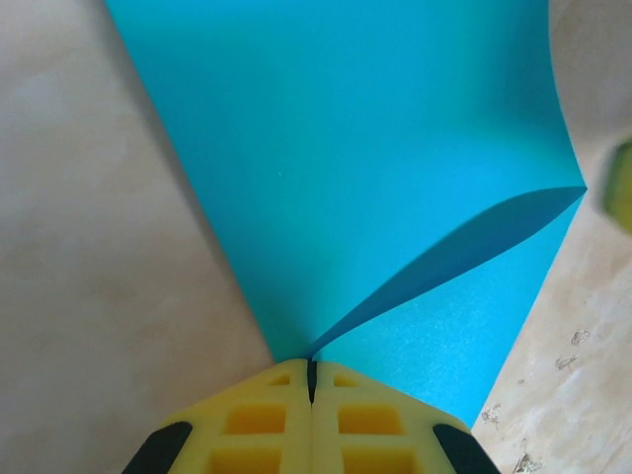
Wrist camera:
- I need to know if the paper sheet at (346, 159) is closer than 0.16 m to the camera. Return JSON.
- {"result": true}
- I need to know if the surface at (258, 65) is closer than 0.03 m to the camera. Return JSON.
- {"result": false}
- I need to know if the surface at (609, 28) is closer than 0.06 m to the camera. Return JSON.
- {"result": false}
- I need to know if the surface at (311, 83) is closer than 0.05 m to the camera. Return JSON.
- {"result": false}
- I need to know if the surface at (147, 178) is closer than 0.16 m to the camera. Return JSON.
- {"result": true}
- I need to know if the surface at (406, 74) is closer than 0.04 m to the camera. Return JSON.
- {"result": false}
